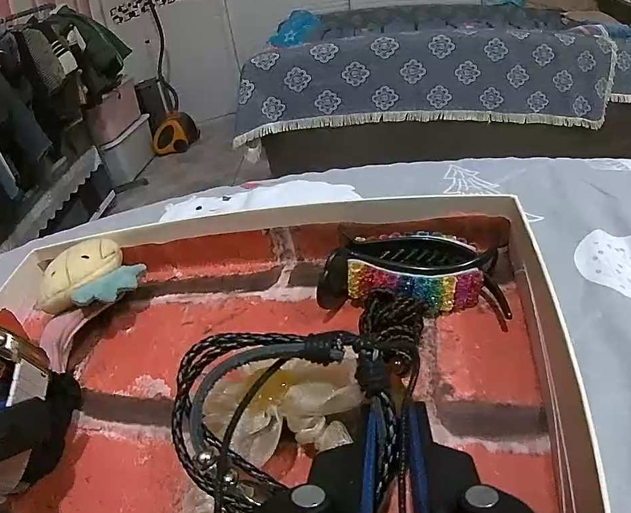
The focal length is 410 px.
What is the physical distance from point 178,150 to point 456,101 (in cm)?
219.0

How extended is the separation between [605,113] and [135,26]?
328.0 centimetres

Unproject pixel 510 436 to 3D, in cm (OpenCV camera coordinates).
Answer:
(6.5, 6.1, 12.0)

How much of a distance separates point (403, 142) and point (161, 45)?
88.31 inches

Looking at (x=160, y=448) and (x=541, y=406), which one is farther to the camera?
(x=160, y=448)

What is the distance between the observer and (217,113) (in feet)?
10.780

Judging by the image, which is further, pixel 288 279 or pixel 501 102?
pixel 501 102

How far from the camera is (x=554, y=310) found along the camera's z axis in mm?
123

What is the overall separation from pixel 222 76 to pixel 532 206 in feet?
10.958

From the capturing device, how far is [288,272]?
0.724ft

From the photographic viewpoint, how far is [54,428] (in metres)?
0.153

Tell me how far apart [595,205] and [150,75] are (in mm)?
3555

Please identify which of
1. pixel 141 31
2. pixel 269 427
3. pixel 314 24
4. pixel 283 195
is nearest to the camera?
pixel 269 427

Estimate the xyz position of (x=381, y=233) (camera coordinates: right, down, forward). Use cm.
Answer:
(3.2, -1.1, 20.4)

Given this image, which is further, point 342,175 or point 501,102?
point 501,102

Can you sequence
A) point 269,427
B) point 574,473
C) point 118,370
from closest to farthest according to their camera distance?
point 574,473 → point 269,427 → point 118,370

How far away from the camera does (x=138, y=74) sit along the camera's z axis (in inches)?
118.96

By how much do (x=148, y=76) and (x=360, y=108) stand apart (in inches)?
101.08

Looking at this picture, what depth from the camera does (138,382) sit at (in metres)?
0.181

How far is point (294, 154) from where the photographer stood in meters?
1.390

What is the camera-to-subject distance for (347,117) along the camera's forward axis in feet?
4.267

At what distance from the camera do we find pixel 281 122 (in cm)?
130.4

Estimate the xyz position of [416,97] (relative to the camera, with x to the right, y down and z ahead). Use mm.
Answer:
(307, -523, 1248)
